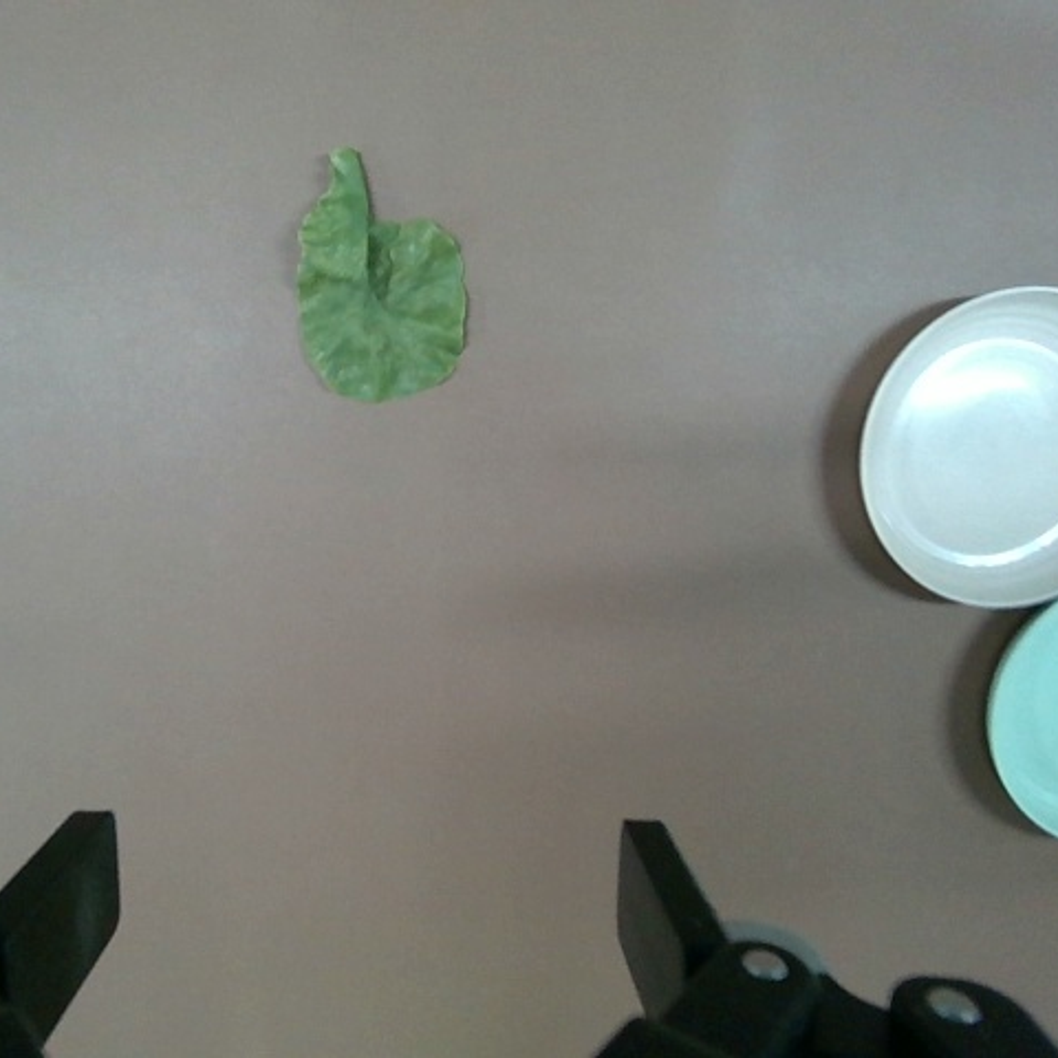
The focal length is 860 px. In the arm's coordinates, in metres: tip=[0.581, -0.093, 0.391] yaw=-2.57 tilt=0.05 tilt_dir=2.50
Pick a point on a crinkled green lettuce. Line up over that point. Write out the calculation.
Crinkled green lettuce: pixel (380, 296)
Where the gripper would land: (397, 554)
Gap right in the picture ≈ -0.006 m
Gap up in the picture ≈ 0.162 m
Picture right, in the arm's axes = (cos(yaw), sin(yaw)) = (cos(-2.57), sin(-2.57)) = (-0.841, -0.541)
Picture up, in the arm's axes = (-sin(yaw), cos(yaw)) = (0.541, -0.841)
Move = gap right × picture right + gap up × picture up = -0.006 × (-0.841, -0.541) + 0.162 × (0.541, -0.841) = (0.093, -0.133) m
Goal = tip + move = (0.581, -0.093) + (0.093, -0.133) = (0.674, -0.226) m
Length of the move = √(0.093² + (-0.133)²) = 0.162 m
Lined up before the move (within 0.02 m)? 0.162 ≥ 0.02, so no
